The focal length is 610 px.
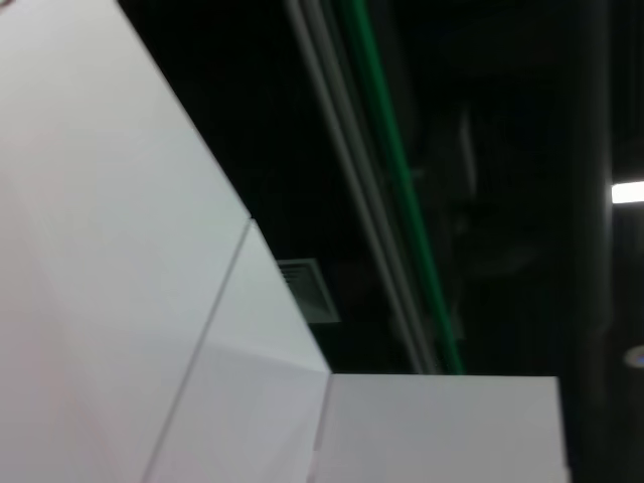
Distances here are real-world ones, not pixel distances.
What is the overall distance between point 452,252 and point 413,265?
323mm

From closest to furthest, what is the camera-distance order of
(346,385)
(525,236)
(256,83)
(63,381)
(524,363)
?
1. (63,381)
2. (346,385)
3. (256,83)
4. (525,236)
5. (524,363)

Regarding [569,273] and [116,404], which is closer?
[116,404]

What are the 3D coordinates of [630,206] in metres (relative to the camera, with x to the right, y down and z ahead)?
(1.428, -0.172, 2.807)

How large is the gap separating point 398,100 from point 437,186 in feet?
1.497

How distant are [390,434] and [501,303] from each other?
7.959 feet

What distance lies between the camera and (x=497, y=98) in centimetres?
246.1

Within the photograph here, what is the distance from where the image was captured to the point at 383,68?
2390 millimetres

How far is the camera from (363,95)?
227.8 cm

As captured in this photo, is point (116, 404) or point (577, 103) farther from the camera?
point (577, 103)

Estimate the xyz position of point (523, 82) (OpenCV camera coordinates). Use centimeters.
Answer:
(80.8, -63.2, 239.7)

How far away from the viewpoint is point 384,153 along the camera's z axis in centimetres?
242.0

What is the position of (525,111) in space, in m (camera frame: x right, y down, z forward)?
(0.844, -0.536, 2.479)

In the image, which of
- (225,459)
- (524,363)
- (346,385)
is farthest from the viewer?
(524,363)

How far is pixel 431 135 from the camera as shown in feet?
8.469

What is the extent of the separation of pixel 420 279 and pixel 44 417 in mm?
2478

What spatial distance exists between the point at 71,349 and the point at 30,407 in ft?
0.195

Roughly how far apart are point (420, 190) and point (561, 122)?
62.5 cm

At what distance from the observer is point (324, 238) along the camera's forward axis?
2.757 meters

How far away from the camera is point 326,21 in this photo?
209.4 centimetres

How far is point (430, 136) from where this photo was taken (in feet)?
8.483

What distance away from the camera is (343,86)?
2189mm
